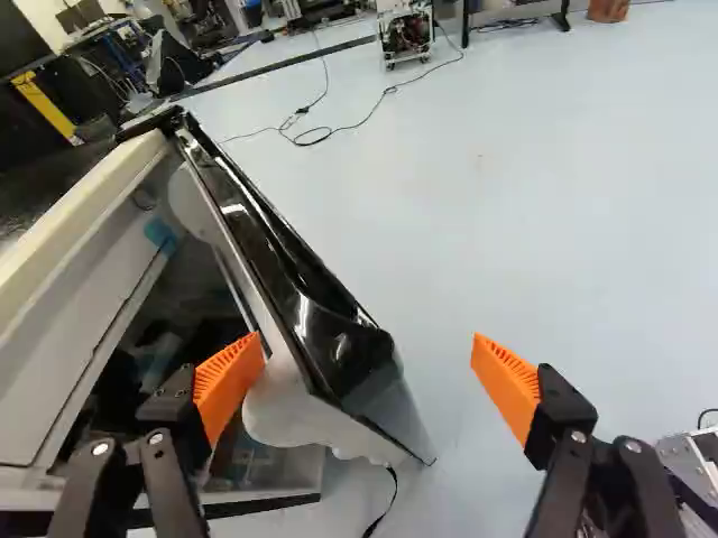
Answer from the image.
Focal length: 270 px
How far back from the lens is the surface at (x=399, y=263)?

1166mm.

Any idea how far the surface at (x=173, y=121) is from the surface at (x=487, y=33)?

3466mm.

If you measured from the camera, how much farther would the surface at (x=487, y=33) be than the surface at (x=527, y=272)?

1570mm.

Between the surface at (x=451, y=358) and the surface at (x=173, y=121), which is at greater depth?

The surface at (x=451, y=358).

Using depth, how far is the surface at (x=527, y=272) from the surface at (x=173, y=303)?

1150mm.

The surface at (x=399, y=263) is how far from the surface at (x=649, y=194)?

1092mm.

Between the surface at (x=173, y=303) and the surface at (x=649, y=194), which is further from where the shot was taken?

The surface at (x=649, y=194).

